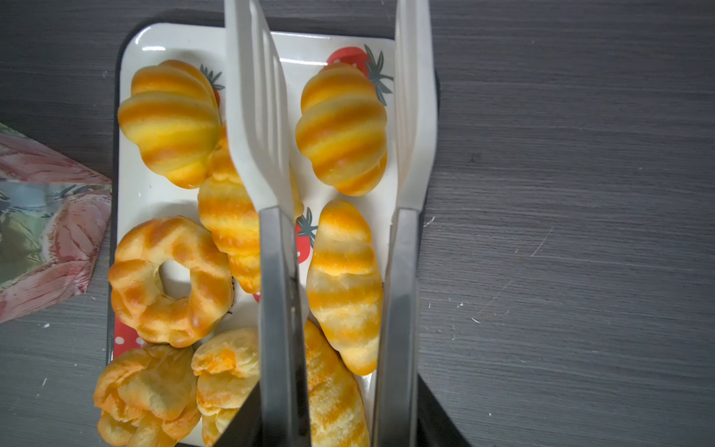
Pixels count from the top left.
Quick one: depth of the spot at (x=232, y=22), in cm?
I'd say 7.6 centimetres.
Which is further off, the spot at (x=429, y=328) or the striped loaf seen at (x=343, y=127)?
The spot at (x=429, y=328), it's more distant.
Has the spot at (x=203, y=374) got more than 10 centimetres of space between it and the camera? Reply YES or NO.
YES
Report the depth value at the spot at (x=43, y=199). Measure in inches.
7.0 inches or so.
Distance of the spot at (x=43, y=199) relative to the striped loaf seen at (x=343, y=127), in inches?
roughly 8.6 inches
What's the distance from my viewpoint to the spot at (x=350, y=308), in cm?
I'd say 18.2 centimetres.
